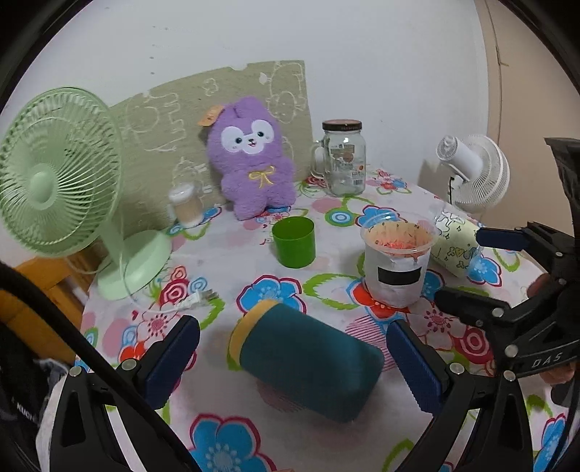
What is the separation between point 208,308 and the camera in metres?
0.244

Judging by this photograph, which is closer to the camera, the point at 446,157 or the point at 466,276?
the point at 466,276

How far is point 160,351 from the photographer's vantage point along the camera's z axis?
2.94 inches

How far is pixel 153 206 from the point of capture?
0.382 metres

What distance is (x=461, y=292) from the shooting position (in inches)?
4.20

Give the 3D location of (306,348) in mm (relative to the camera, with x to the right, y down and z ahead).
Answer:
(9, 64, 142)

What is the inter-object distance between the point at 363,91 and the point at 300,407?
0.626m

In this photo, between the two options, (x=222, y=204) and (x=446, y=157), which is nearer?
(x=222, y=204)

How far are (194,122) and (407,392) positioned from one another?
1.626ft

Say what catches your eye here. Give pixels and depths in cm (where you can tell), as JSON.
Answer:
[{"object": "green board", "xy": [181, 112], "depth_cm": 31.2}, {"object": "glass jar", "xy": [343, 160]}, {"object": "table", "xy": [225, 261], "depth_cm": 30.4}, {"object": "purple plush toy", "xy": [254, 160], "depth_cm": 33.5}, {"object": "white fan", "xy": [471, 171], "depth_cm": 49.6}, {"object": "green fan", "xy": [54, 171]}]

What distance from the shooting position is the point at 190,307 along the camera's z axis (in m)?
0.246

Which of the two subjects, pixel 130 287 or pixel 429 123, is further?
pixel 429 123

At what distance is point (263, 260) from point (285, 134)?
29.5 centimetres

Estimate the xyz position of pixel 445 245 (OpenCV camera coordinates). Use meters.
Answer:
(0.173, -0.009, 0.208)

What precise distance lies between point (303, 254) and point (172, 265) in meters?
0.207

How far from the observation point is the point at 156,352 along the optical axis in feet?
0.241

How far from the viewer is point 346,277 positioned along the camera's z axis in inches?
9.96

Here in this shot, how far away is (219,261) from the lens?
307mm
